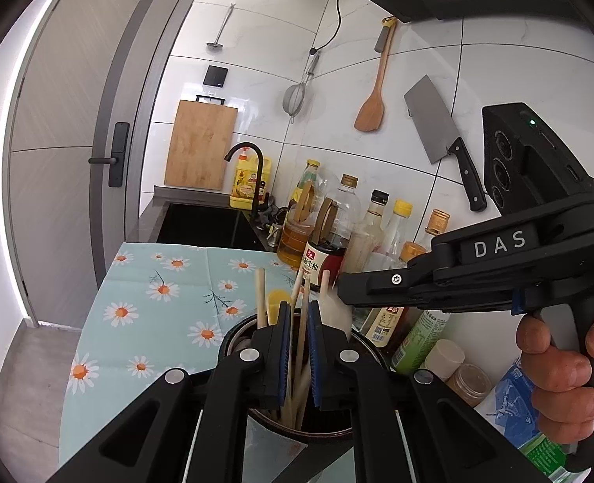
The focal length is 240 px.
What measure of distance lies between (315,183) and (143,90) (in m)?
0.838

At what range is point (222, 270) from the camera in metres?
0.509

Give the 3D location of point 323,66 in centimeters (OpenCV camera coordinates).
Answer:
(10.0, -67.7, 75.7)

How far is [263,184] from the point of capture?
3.294 ft

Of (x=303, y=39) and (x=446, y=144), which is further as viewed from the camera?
(x=303, y=39)

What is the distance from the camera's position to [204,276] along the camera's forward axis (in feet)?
1.528

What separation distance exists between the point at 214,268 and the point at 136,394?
1.107 feet

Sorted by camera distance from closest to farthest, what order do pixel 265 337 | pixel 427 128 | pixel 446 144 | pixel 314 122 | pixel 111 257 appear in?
1. pixel 265 337
2. pixel 446 144
3. pixel 427 128
4. pixel 314 122
5. pixel 111 257

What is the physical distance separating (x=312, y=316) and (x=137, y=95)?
1.100 metres

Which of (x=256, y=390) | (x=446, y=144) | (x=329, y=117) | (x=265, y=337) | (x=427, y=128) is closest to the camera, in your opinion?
(x=256, y=390)

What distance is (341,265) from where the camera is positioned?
48.7 centimetres

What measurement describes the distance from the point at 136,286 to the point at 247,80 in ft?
2.967

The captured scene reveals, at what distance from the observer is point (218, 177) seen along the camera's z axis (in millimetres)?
970

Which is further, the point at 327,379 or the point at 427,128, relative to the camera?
the point at 427,128

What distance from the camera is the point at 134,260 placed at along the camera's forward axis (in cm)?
43.8

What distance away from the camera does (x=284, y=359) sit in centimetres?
8.1

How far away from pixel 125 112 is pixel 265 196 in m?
0.742

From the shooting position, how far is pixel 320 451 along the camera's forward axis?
0.085 m

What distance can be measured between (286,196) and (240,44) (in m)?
0.720

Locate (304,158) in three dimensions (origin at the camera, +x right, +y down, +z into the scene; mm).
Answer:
(26, -298, 840)

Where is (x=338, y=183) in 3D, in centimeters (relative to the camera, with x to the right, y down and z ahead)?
(9.6, -13.5, 54.3)

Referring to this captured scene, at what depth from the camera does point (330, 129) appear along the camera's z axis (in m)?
0.690

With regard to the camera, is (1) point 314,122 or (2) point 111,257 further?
(2) point 111,257
